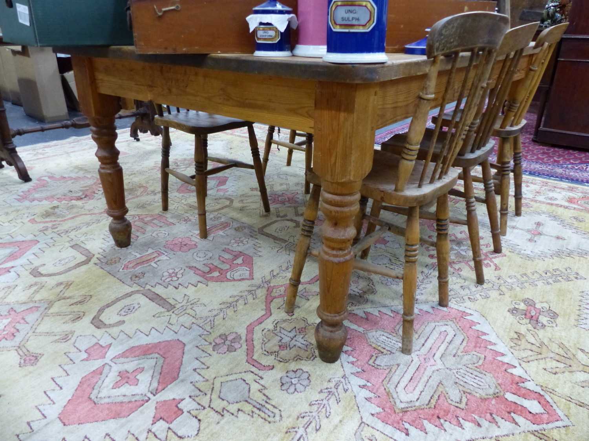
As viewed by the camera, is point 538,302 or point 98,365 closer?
point 98,365

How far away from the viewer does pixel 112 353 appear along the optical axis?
1.32 m

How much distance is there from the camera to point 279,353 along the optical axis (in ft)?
4.32

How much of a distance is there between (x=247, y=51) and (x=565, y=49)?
3.38 m

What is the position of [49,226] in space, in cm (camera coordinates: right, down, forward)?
(-128, 3, 214)

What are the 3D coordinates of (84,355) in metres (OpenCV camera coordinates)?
(-0.67, 0.43, 1.31)

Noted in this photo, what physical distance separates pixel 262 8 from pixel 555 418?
1.36 meters

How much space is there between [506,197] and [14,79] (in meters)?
5.40

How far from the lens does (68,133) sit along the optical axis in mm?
3977

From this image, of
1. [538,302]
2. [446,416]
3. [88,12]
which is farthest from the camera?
[538,302]

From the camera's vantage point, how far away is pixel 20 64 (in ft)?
14.0

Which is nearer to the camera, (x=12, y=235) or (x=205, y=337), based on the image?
(x=205, y=337)

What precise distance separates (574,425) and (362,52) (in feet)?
3.60

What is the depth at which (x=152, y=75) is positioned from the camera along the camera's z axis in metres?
1.38

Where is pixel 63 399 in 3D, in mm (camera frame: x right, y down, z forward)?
(-643, 500, 1147)

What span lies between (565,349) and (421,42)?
3.67 feet

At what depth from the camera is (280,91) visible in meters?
1.09

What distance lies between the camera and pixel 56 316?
148 cm

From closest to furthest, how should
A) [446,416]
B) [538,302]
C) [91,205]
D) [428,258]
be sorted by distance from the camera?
[446,416]
[538,302]
[428,258]
[91,205]

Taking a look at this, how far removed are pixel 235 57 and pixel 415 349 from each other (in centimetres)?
105

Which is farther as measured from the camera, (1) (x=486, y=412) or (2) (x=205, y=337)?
(2) (x=205, y=337)

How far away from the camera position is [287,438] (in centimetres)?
105

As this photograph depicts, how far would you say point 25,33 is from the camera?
1.27 m
